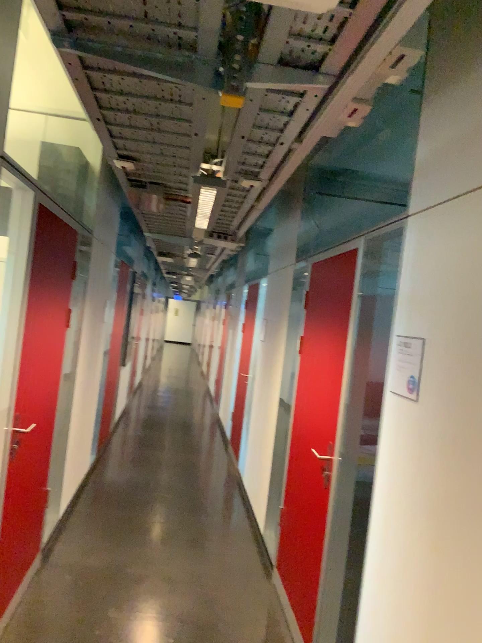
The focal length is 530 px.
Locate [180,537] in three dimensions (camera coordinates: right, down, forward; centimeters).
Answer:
(-44, 164, 393)

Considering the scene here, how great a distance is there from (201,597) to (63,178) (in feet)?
9.23

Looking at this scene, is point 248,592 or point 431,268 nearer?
point 431,268

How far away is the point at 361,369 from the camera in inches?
98.5

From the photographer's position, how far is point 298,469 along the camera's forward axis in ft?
9.66

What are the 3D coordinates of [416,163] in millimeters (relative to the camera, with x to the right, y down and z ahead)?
(606, -519, 1835)

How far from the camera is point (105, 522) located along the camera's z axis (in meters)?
4.04

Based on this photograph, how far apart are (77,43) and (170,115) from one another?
1.63 ft

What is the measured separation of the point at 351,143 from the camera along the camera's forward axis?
4.09 metres

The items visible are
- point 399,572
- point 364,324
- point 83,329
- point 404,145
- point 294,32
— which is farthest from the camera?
point 83,329

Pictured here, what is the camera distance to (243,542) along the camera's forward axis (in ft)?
13.0

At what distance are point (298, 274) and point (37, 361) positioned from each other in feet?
6.45

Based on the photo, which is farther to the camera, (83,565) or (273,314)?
(273,314)

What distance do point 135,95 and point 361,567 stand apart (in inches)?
72.5

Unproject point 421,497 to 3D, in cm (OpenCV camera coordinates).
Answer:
(55, 55, 162)

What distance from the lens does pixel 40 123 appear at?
360 centimetres

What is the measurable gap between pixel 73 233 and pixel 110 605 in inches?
81.4

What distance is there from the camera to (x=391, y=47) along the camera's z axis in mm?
1188

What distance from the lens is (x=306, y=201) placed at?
4.26 meters

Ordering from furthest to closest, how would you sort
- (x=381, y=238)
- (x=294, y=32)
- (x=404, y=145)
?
(x=404, y=145) > (x=381, y=238) > (x=294, y=32)

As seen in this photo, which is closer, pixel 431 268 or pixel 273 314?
pixel 431 268

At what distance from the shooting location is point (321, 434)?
2.73 m

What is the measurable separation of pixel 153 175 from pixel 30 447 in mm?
1588
